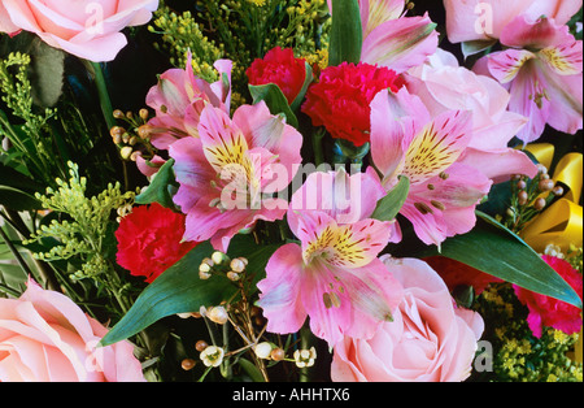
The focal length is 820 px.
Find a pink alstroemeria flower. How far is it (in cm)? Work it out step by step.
Pixel: (331, 263)
Endpoints: (317, 335), (348, 176)
Apparent size = sqrt((348 - 317)^2 + (335 - 176)^2) = 162 px
Actual size ≈ 6.2 cm
Depth = focal length * actual size / apparent size = 820 * 6.2 / 162 = 31.4 cm
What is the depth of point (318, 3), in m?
0.372
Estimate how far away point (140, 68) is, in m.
0.374
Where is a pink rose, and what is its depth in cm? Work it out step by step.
Pixel: (414, 335)
Endpoints: (332, 380), (466, 309)
Apparent size = sqrt((466 - 332)^2 + (380 - 309)^2) = 152 px
Actual size ≈ 6.5 cm
Depth = focal length * actual size / apparent size = 820 * 6.5 / 152 = 35.1 cm
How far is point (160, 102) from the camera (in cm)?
33.2
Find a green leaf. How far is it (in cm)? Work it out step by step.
Pixel: (188, 287)
Endpoints: (101, 341), (275, 246)
Apparent size = sqrt((275 - 101)^2 + (341 - 246)^2) = 198 px
Actual size ≈ 7.8 cm
Depth = focal length * actual size / apparent size = 820 * 7.8 / 198 = 32.3 cm
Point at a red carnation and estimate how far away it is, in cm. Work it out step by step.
Pixel: (347, 99)
Endpoints: (314, 125), (387, 68)
Apparent size = sqrt((387 - 314)^2 + (125 - 68)^2) = 93 px
Actual size ≈ 3.5 cm
Depth = focal length * actual size / apparent size = 820 * 3.5 / 93 = 30.9 cm
